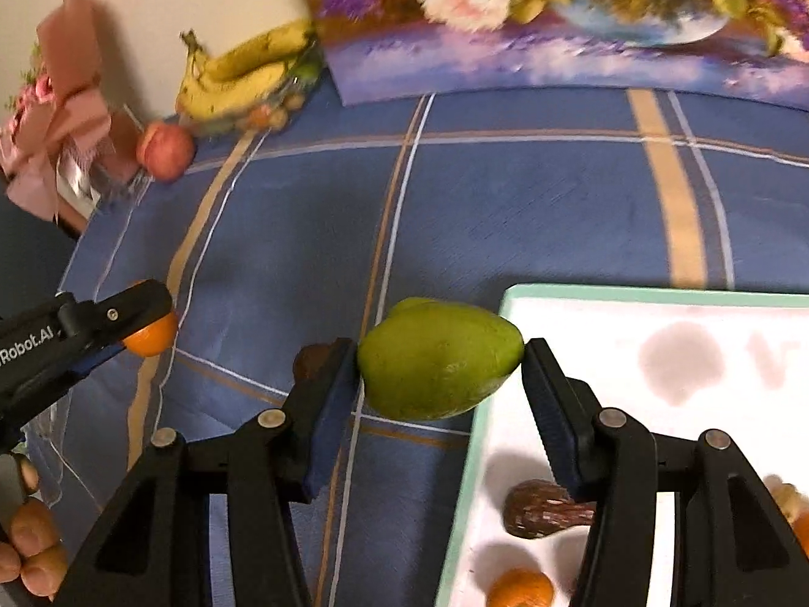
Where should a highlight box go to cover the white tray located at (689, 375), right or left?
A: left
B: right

B

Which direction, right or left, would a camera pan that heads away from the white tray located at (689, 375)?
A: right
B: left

B

